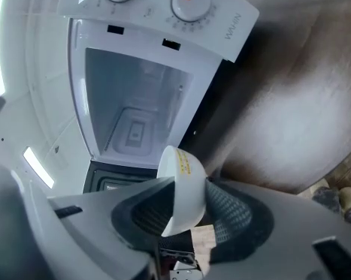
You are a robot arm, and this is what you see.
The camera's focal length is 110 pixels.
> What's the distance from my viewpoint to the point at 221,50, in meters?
Roughly 0.103 meters.
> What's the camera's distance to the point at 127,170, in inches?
It's 12.9 inches away.
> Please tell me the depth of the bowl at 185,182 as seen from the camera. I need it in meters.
0.107 meters.
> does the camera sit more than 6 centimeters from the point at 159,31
Yes.
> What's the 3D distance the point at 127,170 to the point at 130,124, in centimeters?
Estimated: 20.4 centimeters.
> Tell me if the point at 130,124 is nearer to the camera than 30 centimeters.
No.
